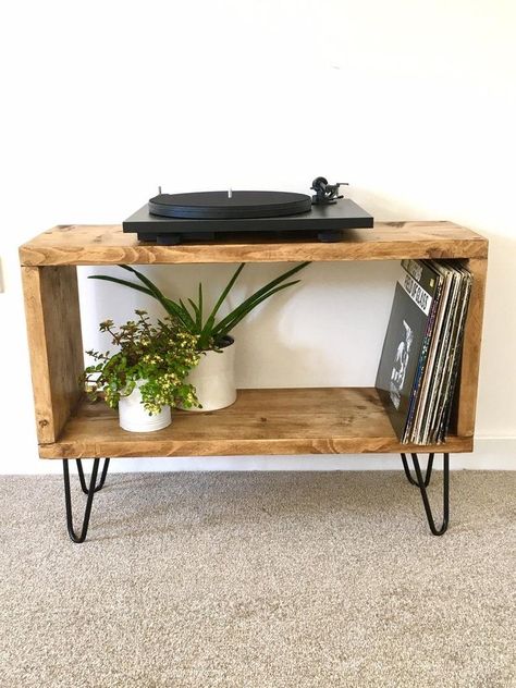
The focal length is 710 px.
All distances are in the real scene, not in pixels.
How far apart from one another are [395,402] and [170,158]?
0.65 meters

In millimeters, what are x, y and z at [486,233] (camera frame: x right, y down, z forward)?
(468, -227, 1465)

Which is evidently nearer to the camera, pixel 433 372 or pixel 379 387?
pixel 433 372

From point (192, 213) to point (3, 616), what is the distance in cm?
71

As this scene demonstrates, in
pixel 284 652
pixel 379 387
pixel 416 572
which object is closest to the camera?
pixel 284 652

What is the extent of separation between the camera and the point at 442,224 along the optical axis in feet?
4.48

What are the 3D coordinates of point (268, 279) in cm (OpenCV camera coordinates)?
(2, -14, 149)

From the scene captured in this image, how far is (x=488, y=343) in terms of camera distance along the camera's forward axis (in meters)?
1.54

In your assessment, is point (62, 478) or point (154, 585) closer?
point (154, 585)

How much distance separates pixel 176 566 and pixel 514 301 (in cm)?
88

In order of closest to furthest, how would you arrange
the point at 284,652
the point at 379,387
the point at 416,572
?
the point at 284,652
the point at 416,572
the point at 379,387

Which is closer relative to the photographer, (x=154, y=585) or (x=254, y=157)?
(x=154, y=585)

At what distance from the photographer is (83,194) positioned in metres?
1.43

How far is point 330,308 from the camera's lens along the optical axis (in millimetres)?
1516

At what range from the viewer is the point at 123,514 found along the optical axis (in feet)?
4.69

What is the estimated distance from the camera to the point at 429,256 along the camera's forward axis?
3.84ft

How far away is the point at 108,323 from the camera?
1.38 metres

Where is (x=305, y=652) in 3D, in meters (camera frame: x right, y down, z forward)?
(0.07, 0.45, 1.04)

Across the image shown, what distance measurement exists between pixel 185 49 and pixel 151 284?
1.49ft

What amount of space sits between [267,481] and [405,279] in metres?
0.53

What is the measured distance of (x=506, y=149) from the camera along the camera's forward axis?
4.64 ft

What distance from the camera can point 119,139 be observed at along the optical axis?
55.4 inches

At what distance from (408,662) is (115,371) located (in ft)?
2.23
